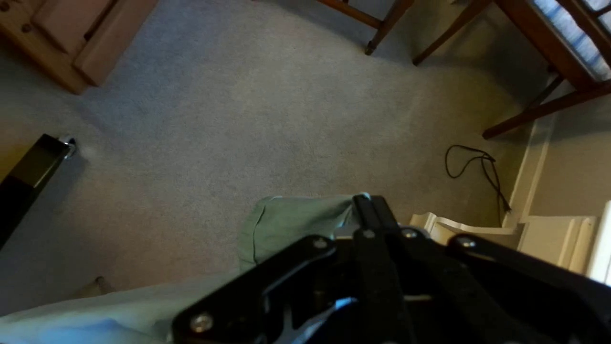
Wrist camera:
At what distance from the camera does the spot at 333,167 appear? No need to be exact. About 118 centimetres.
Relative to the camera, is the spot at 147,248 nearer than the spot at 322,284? No.
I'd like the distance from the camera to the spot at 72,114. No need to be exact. About 102 centimetres.
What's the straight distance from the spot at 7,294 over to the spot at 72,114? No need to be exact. About 52 centimetres.
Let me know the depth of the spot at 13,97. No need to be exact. About 99 centimetres.
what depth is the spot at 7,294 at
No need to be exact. About 94 centimetres.
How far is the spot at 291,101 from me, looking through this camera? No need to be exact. About 117 centimetres.
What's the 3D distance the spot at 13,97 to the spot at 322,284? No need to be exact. About 124 centimetres.
